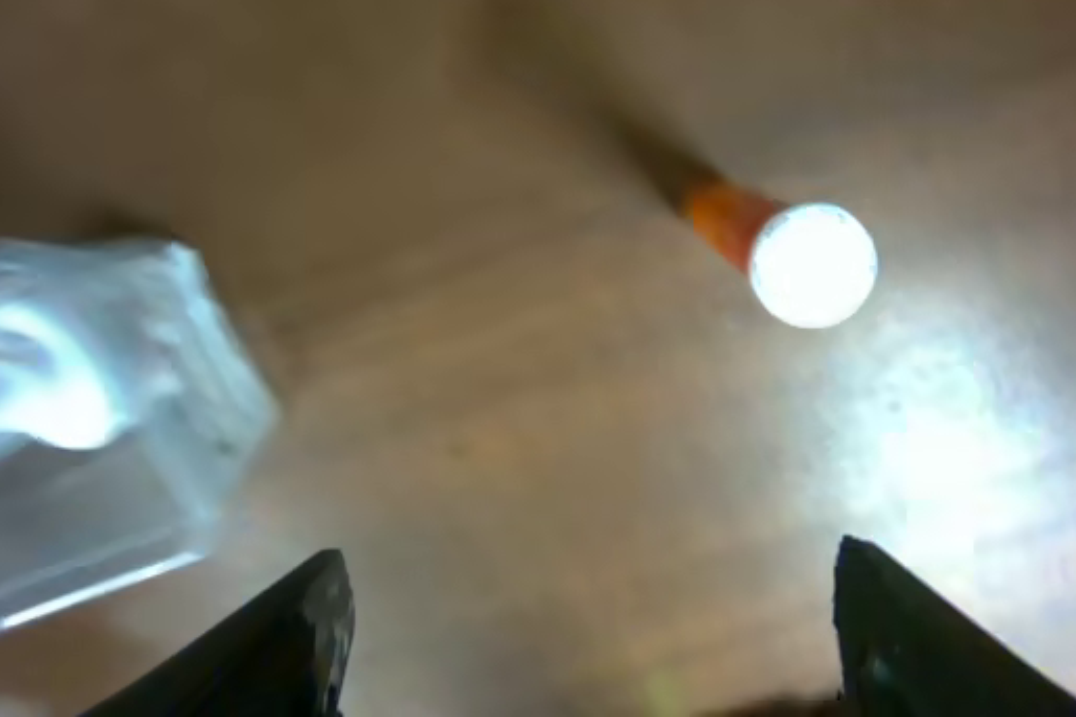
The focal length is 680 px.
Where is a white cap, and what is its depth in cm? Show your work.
Pixel: (811, 260)
Endpoints: (768, 309), (856, 222)
Span in the image = √((856 − 768)² + (309 − 222)²) = 124 px
Real span ≈ 3.4 cm
Depth = focal length × real span / span in the image = 680 × 3.4 / 124 = 18.6 cm
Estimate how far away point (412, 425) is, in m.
0.353
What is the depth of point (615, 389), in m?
0.348
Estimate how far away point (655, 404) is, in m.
0.350
